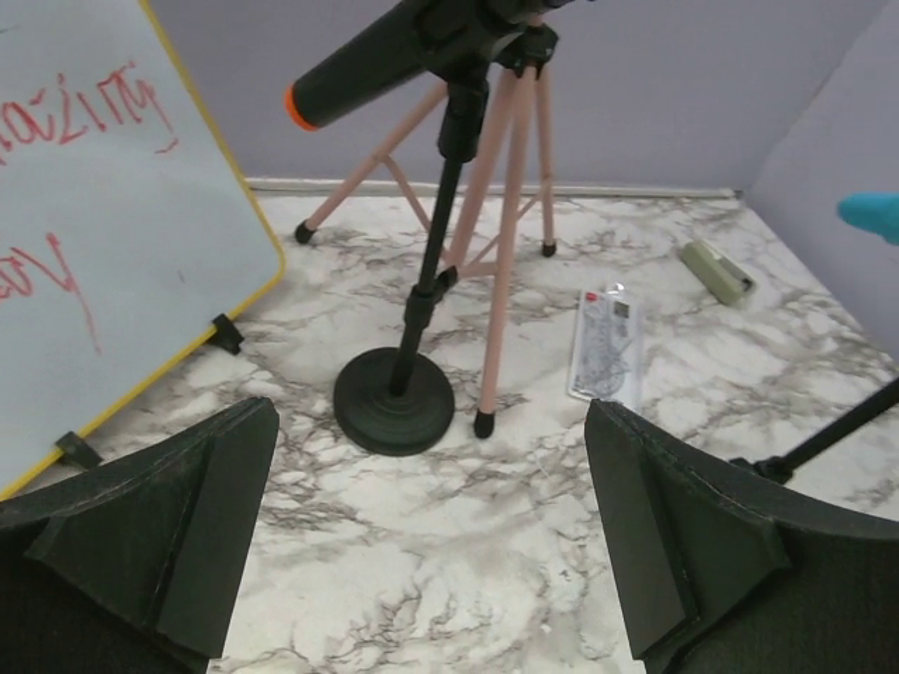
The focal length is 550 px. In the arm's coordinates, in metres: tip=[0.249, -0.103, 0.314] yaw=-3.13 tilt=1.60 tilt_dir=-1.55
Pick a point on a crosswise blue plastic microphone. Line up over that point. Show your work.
Crosswise blue plastic microphone: at (873, 211)
Spot straight below the gripper: (340, 661)
Gap right in the picture ≈ 0.251 m
Gap up in the picture ≈ 0.177 m
Picture right, in the arm's axes = (cos(yaw), sin(yaw)) = (cos(-3.13), sin(-3.13)) = (-1.000, -0.012)
Picture up, in the arm's axes = (-sin(yaw), cos(yaw)) = (0.012, -1.000)
Move = gap right × picture right + gap up × picture up = 0.251 × (-1.000, -0.012) + 0.177 × (0.012, -1.000) = (-0.249, -0.180) m
New position = tip + move = (0.249, -0.103) + (-0.249, -0.180) = (0.000, -0.283) m
Length of the move = √((-0.249)² + (-0.180)²) = 0.307 m
Lined up before moving (within 0.02 m)? 0.307 ≥ 0.02, so no
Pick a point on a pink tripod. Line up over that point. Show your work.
Pink tripod: at (523, 91)
Spot straight below the gripper: (340, 661)
Gap right in the picture ≈ 0.068 m
Gap up in the picture ≈ 0.321 m
Picture right, in the arm's axes = (cos(yaw), sin(yaw)) = (cos(-3.13), sin(-3.13)) = (-1.000, -0.012)
Picture up, in the arm's axes = (-sin(yaw), cos(yaw)) = (0.012, -1.000)
Move = gap right × picture right + gap up × picture up = 0.068 × (-1.000, -0.012) + 0.321 × (0.012, -1.000) = (-0.064, -0.322) m
New position = tip + move = (0.249, -0.103) + (-0.064, -0.322) = (0.185, -0.425) m
Length of the move = √((-0.064)² + (-0.322)²) = 0.328 m
Lined up before moving (within 0.02 m)? 0.328 ≥ 0.02, so no
